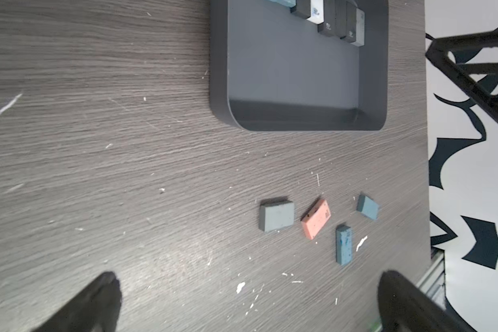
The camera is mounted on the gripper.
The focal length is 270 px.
[INFO] hand lateral shift for the grey eraser located at 276,214: 1.4 inches right
[INFO] the pink eraser located at 316,218 forward distance from tips along the gripper's axis: 7.7 inches
[INFO] the blue eraser located at 343,231 offset from the jaw tips along pointing direction: 8.6 inches
[INFO] the grey eraser located at 276,214 offset from the jaw tips along pointing direction: 6.5 inches
[INFO] hand lateral shift for the pink eraser located at 316,218: 3.6 inches right
